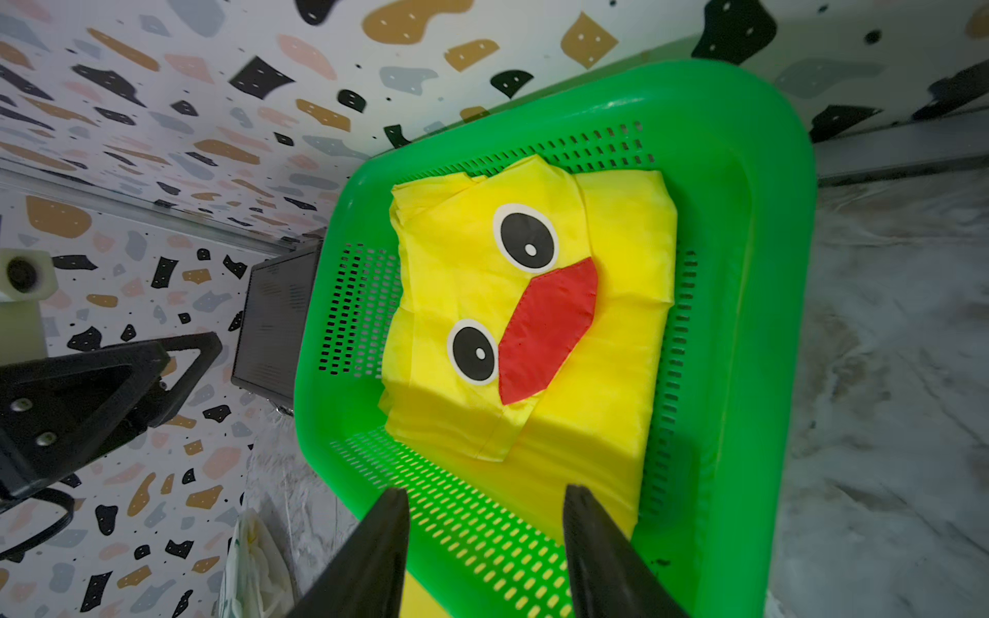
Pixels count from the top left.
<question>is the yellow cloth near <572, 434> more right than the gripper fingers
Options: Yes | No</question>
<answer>Yes</answer>
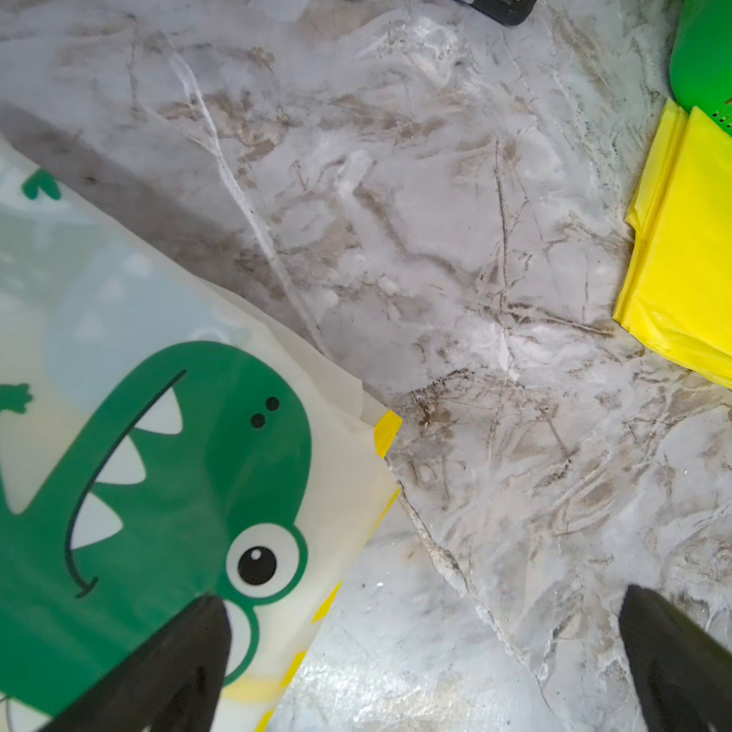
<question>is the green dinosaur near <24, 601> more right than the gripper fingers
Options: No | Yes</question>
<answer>No</answer>
